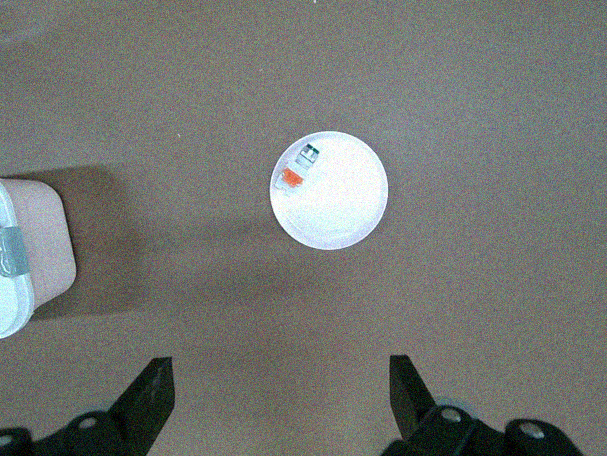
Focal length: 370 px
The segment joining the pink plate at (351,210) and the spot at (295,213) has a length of 9.1 cm.
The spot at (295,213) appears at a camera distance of 60.0 cm.
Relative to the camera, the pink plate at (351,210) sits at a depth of 59.3 cm.
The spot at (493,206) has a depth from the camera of 58.0 cm.
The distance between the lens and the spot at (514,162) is 56.8 cm.
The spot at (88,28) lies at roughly 57.8 cm from the camera.
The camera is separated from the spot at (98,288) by 64.5 cm.
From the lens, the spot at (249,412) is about 66.4 cm away.
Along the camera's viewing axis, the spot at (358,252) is 60.5 cm out.
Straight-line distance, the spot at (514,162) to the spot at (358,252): 28.0 cm.
